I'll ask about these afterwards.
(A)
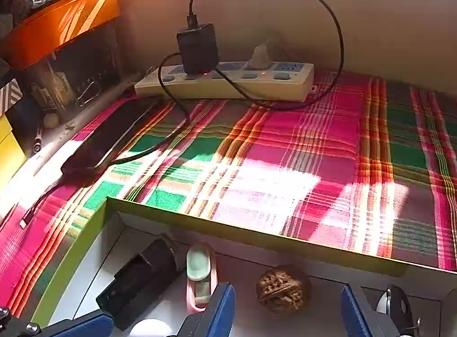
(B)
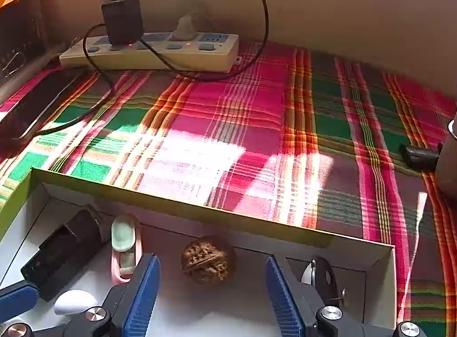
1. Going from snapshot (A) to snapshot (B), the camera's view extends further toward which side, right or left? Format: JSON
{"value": "right"}
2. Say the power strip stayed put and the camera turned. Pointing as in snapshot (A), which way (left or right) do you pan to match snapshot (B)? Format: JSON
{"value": "right"}
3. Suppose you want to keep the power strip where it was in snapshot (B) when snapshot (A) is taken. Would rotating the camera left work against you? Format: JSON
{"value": "yes"}
